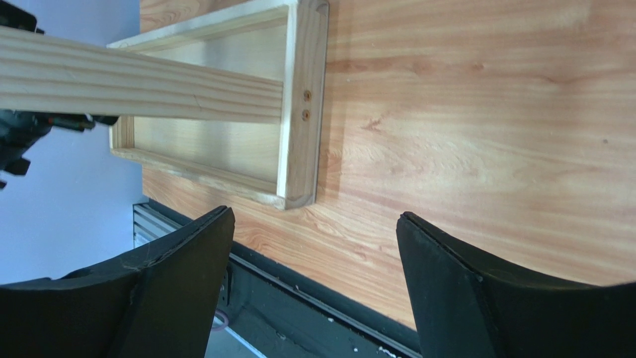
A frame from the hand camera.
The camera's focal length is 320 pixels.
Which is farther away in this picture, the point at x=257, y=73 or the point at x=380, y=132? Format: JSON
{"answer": "point at x=257, y=73"}
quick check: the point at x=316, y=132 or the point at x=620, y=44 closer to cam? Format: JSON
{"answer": "point at x=620, y=44"}
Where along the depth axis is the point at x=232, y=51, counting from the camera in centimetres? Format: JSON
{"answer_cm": 47.7}
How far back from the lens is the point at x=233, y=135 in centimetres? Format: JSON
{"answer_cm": 49.3}
